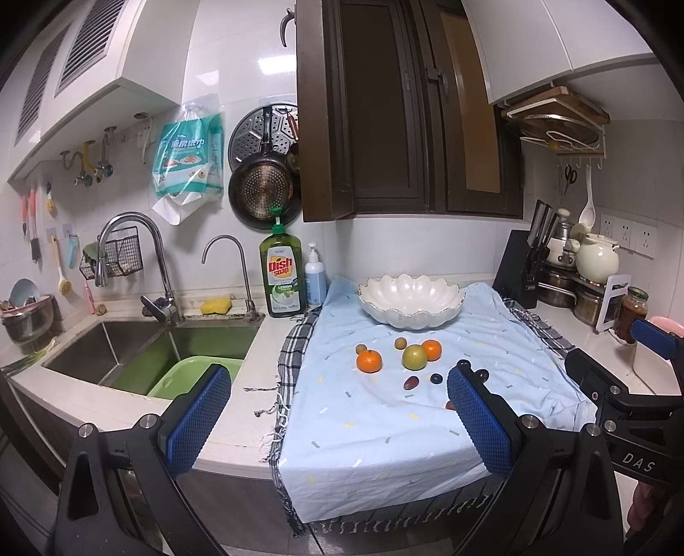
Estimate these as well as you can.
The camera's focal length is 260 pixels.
What's the distance from my viewpoint to the spot at pixel x=267, y=507?
Answer:
31.1 centimetres or so.
Is the spot at pixel x=236, y=146 in excess of 90 centimetres from the lens? (yes/no)
Answer:
No
Pick the nearer of the spot at pixel x=544, y=279 and the spot at pixel x=513, y=434.
Answer:
I'd say the spot at pixel x=513, y=434.
Estimate, in the real 3D scene, the distance from the spot at pixel x=245, y=249 to the spot at pixel x=236, y=146.
Answer:
That's roughly 32.4 centimetres.
Check whether the spot at pixel x=372, y=473 lies at a greater depth than the spot at pixel x=245, y=249. (yes/no)
Answer:
No
